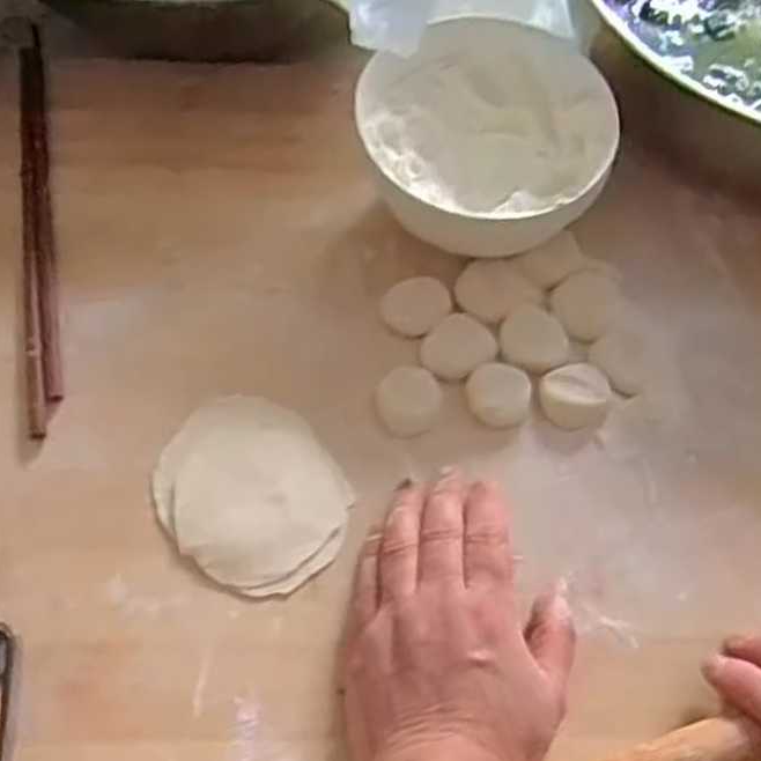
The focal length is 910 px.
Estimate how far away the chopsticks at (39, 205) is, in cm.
47.6
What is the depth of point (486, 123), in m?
0.45
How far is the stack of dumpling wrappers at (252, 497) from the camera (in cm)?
42.0
